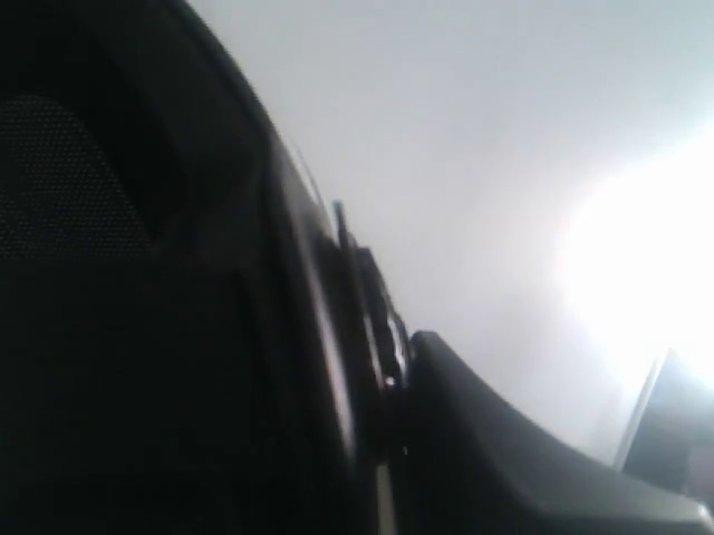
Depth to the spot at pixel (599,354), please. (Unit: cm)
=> 154.7 centimetres
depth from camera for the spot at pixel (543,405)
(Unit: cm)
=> 138.6 centimetres
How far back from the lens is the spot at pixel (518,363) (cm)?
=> 124.2 centimetres
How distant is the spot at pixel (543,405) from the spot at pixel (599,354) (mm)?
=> 280 millimetres
